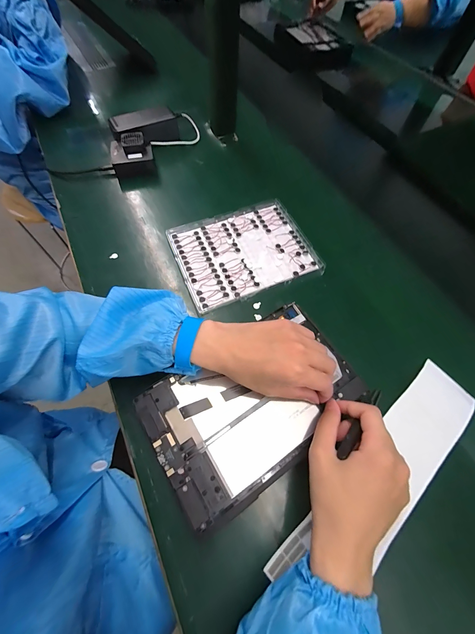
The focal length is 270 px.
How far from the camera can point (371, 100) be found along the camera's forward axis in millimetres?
999

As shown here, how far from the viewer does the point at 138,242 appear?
43.9cm

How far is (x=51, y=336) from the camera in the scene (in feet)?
0.96

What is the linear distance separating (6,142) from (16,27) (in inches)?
8.69

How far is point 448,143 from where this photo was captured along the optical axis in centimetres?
60.8

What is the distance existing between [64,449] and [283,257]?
43.6 cm

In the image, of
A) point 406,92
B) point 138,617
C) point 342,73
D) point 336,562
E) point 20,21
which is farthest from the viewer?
point 406,92

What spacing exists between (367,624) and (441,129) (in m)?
0.88

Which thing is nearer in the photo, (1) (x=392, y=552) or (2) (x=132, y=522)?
(1) (x=392, y=552)

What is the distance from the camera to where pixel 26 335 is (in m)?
0.28

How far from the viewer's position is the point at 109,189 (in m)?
0.51

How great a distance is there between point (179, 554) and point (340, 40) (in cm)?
126.2

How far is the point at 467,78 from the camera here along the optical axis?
0.73m

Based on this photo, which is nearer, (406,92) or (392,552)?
(392,552)

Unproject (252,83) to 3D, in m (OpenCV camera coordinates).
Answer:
(0.054, -0.906, 1.002)

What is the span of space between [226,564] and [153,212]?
50.0 cm

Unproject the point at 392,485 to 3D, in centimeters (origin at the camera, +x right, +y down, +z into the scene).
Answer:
(13.2, 14.3, 23.6)

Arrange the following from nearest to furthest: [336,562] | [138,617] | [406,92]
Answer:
[336,562], [138,617], [406,92]

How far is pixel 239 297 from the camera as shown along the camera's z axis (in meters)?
0.40

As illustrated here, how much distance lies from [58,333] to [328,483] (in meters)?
0.32

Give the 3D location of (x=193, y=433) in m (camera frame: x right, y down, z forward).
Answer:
(-0.049, 0.125, 0.294)

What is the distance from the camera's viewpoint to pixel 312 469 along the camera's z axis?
0.838ft

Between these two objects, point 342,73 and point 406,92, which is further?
point 406,92
